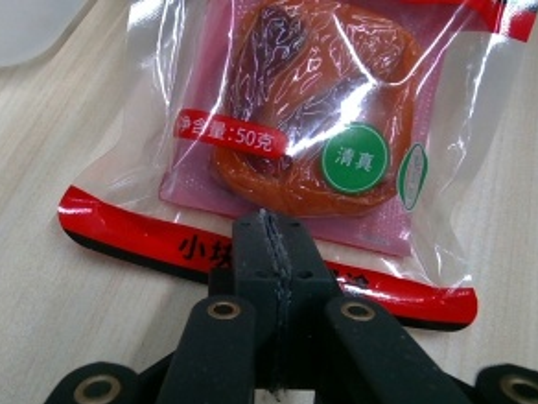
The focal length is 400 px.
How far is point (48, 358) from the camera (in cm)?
10.0
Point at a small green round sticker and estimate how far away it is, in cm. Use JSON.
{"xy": [356, 152], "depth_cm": 10.9}
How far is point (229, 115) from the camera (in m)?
0.100
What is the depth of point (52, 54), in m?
0.135
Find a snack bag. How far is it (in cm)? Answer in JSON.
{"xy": [315, 106], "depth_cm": 9.8}
